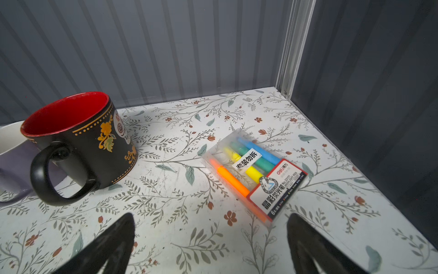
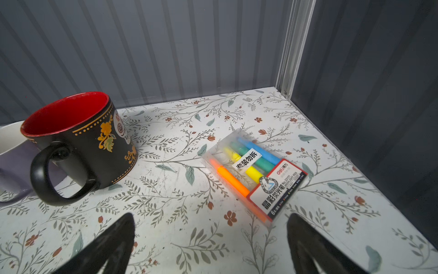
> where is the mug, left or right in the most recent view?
left
